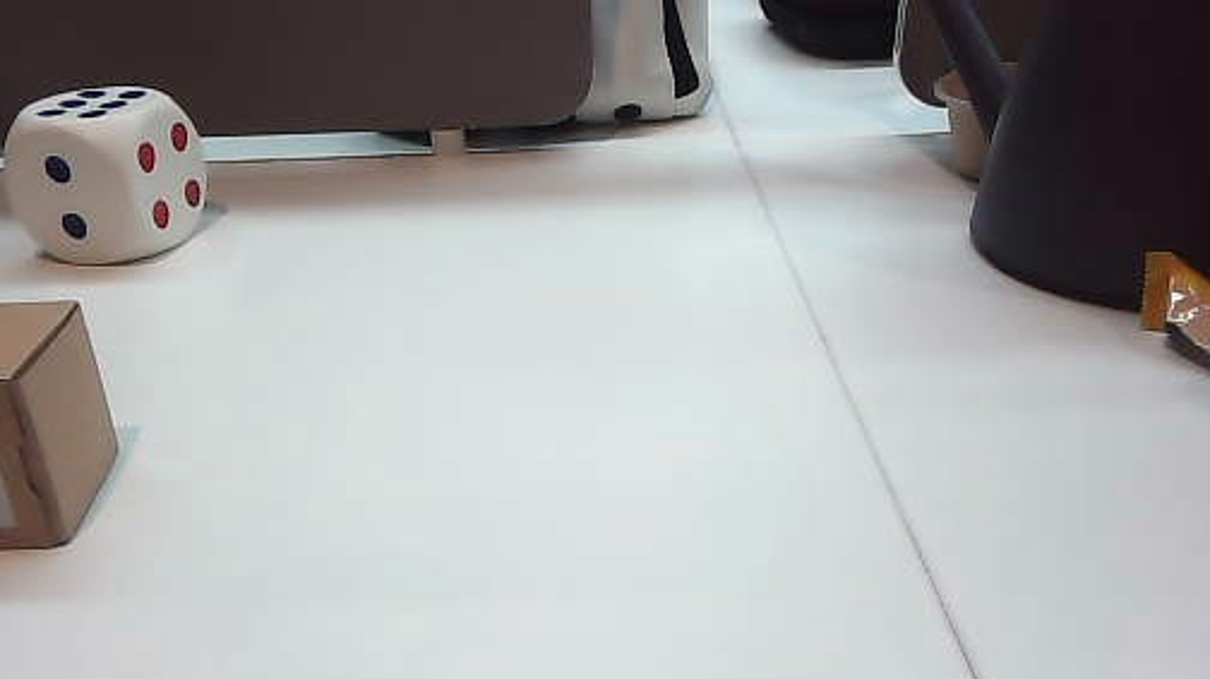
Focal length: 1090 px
I need the width of the large white die.

0.108 metres

